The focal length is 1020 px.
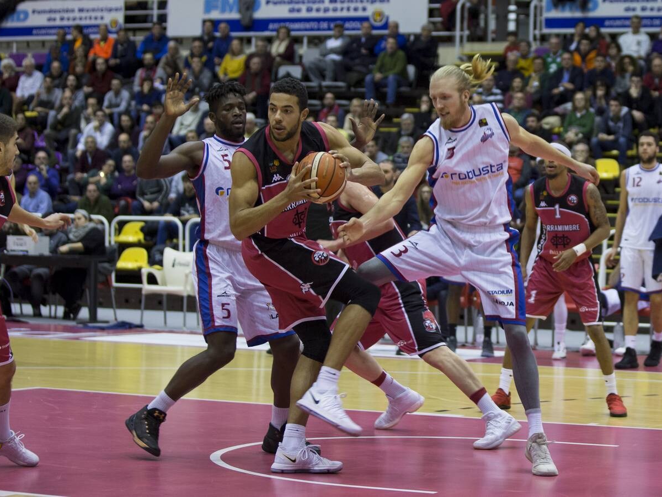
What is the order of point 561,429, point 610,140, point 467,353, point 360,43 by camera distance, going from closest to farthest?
point 561,429
point 467,353
point 610,140
point 360,43

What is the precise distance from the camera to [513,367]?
547 centimetres

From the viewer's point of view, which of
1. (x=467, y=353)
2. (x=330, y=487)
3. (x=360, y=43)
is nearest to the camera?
(x=330, y=487)

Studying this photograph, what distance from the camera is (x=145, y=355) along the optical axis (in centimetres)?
1064

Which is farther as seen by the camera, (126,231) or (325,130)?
(126,231)

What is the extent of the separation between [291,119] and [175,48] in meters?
16.3

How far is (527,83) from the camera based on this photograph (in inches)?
694

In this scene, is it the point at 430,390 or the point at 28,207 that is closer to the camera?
the point at 430,390

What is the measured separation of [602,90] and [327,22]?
708 centimetres

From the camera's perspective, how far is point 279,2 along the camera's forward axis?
70.8 ft

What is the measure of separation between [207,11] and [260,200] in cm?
1780

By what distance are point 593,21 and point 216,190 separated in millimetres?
14663

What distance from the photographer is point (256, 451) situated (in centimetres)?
568

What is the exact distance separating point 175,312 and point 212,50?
702cm

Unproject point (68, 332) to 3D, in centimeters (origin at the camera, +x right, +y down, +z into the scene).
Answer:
(-337, 108, 1305)

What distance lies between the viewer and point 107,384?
852 centimetres

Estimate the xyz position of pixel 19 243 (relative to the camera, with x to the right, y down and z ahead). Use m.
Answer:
(-4.41, -0.07, 14.38)

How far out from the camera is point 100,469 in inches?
201

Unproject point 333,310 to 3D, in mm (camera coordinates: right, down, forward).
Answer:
(22, 554, 9156)

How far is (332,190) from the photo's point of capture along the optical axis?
4883 mm

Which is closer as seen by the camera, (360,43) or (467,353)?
(467,353)

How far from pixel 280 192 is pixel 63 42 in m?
19.5

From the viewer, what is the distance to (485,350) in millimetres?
10981
